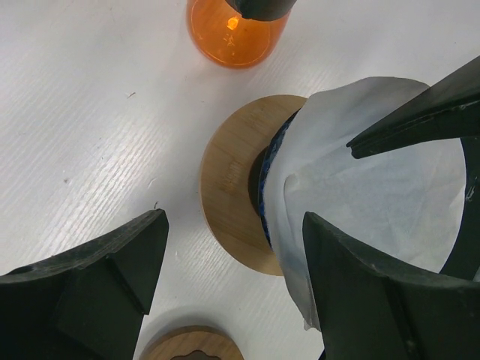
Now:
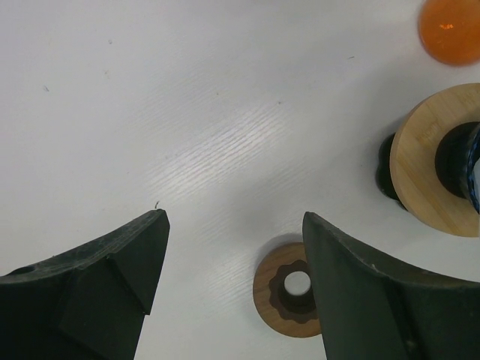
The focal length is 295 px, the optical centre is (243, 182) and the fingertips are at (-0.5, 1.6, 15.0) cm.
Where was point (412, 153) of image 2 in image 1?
[223, 208]
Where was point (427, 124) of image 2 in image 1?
[224, 167]
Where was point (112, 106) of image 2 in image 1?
out of view
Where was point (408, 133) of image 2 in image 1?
[208, 187]
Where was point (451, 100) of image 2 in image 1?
[239, 129]
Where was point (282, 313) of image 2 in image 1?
out of view
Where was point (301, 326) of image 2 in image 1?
out of view
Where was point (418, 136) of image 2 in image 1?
[220, 185]
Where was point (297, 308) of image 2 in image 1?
out of view
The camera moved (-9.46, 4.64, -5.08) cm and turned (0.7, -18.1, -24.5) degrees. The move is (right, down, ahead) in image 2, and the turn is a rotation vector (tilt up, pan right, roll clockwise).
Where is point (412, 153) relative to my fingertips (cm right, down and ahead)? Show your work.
In image 1: (223, 208)
Lens distortion: small
Corrected for the turn = (223, 208) rotated by (-0.7, 18.1, 24.5) degrees = (305, 221)
Shift in x = 305 - 412 = -107 px
Pixels from centre = 305 - 243 = 62 px
Depth = (focal length * move right - pixels from centre * move ahead) / shift = (295 * (-9.46) - 62 * (-5.08)) / (-107) = (-2790.7 - (-314.96)) / (-107) = -2475.74 / (-107) = 23.1 cm
Right of the camera: about 13.4 cm
Down from the camera: about -2.3 cm
Offset = (right, down, depth) - fingertips = (13.4, -2.3, 23.1) - (-0.5, 1.6, 15.0) = (13.9, -3.9, 8.1) cm
Between the fingers? no
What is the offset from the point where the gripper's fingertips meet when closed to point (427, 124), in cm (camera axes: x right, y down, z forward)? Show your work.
In image 1: (224, 167)
Lens distortion: small
Corrected for the turn = (224, 167) rotated by (-0.7, 18.1, 24.5) degrees = (323, 184)
Shift in x = 323 - 427 = -104 px
Pixels from centre = 323 - 243 = 80 px
Depth = (focal length * move right - pixels from centre * move ahead) / shift = (295 * (-9.46) - 80 * (-5.08)) / (-104) = (-2790.7 - (-406.4)) / (-104) = -2384.3 / (-104) = 22.9 cm
Right of the camera: about 14.5 cm
Down from the camera: about -4.6 cm
Offset = (right, down, depth) - fingertips = (14.5, -4.6, 22.9) - (-0.5, 1.6, 15.0) = (15.0, -6.2, 7.9) cm
Between the fingers? no
